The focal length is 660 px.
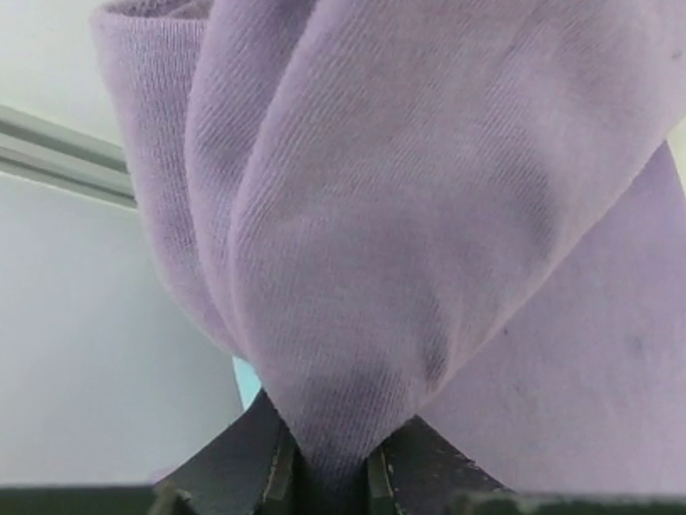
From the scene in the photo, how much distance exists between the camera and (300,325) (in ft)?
0.337

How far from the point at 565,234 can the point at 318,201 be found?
59 mm

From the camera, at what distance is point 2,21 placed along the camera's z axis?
34.4cm

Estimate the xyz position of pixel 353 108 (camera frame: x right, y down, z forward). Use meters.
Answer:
(0.001, -0.023, 0.106)

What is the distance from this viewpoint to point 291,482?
81 millimetres

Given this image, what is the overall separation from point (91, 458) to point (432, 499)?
1.309 feet

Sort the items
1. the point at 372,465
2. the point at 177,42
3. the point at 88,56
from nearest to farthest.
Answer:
the point at 372,465 < the point at 177,42 < the point at 88,56

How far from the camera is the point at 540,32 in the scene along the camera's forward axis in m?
0.121

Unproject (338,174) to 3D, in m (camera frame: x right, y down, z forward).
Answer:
(-0.001, -0.013, 0.108)

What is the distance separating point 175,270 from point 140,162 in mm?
20

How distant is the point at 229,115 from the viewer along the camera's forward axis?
0.107 metres

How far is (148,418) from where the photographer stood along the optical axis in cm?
45.5

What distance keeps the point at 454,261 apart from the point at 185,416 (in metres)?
0.398

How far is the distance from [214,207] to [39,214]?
1.219 feet

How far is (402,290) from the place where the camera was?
0.115 m

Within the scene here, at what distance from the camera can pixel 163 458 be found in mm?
455

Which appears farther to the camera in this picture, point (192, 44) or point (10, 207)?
point (10, 207)

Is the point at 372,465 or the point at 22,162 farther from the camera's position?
the point at 22,162

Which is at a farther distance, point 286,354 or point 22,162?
point 22,162

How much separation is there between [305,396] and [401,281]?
27mm

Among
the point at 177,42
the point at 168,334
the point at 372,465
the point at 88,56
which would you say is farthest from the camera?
the point at 168,334

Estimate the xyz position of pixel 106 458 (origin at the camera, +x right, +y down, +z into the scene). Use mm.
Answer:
(-155, 131, 423)

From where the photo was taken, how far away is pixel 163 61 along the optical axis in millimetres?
107
